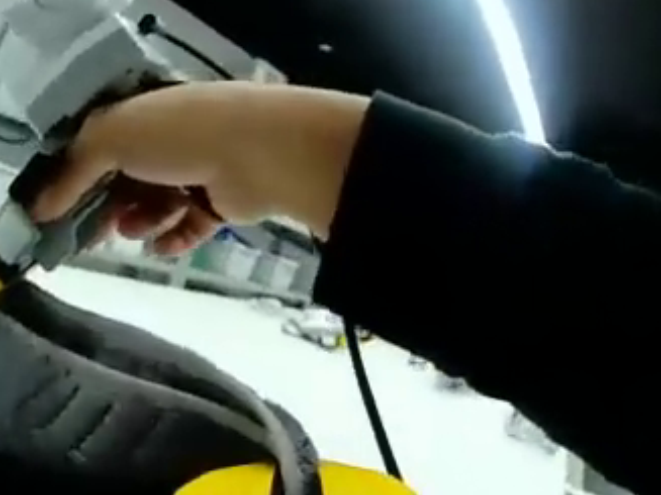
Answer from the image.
| true distance the surface at x=312, y=326 to the surface at x=326, y=37 | 2.78 metres. |
| true distance the surface at x=251, y=237 to the surface at x=267, y=257 | 0.51 metres. |
| true distance the surface at x=140, y=219 to the surface at x=571, y=79 | 3.58 metres. |
| the surface at x=312, y=326 z-depth | 1.16 metres. |
| more distant of the surface at x=326, y=37 / the surface at x=251, y=237 | The surface at x=251, y=237. |
| estimated depth of the surface at x=140, y=219 | 0.21 metres. |
| the surface at x=476, y=35 z distance from camera | 2.78 metres. |
| camera depth of the surface at x=267, y=257 | 3.60 metres. |
